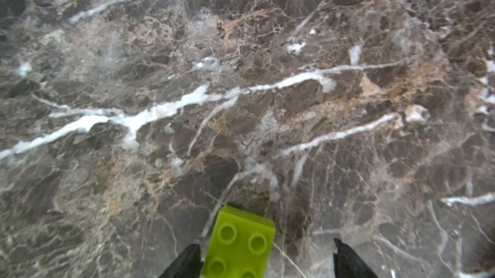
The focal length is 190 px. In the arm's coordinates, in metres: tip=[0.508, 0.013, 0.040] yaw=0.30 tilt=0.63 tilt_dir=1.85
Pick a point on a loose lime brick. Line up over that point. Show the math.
Loose lime brick: pixel (239, 257)
Where the gripper would land: (266, 249)
Error right in the picture ≈ -0.014 m
Error up in the picture ≈ -0.004 m
Picture right, in the arm's axes = (cos(yaw), sin(yaw)) = (cos(0.30), sin(0.30)) = (0.955, 0.296)
Picture up, in the arm's axes = (-sin(yaw), cos(yaw)) = (-0.296, 0.955)
Move = error right * picture right + error up * picture up = -0.014 * (0.955, 0.296) + (-0.004) * (-0.296, 0.955) = (-0.012, -0.008) m
New position = tip + move = (0.508, 0.013) + (-0.012, -0.008) = (0.496, 0.005) m
Length of the move = sqrt((-0.012)^2 + (-0.008)^2) = 0.014 m
Lined up already (within 0.02 m)? 0.014 < 0.02, so yes
